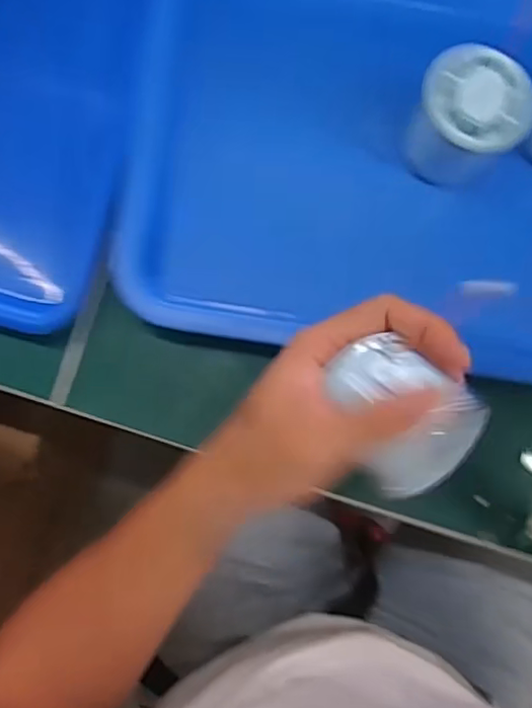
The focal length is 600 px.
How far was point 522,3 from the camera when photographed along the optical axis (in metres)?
0.388

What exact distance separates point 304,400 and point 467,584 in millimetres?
370

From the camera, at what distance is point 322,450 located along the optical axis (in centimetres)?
26.4

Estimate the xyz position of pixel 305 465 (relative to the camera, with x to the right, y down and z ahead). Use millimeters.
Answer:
(18, 52, 267)

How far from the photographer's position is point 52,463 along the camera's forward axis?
2.625ft

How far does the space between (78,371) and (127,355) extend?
0.033m

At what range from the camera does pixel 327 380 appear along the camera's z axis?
271 mm

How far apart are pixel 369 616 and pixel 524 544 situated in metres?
0.173

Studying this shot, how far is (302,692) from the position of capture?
35.0 centimetres

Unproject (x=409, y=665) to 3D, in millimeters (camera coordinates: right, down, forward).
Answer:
(95, 208, 375)

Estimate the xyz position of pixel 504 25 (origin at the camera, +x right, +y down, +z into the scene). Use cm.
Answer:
(14.2, -19.1, 39.2)

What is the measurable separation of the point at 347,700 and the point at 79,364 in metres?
0.267

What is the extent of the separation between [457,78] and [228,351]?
0.205 m

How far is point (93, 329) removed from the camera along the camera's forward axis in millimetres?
390

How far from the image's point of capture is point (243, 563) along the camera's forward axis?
0.486 m

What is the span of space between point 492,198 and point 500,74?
83 mm

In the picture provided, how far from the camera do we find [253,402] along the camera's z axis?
27.6 cm

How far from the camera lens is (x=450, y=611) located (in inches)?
20.62
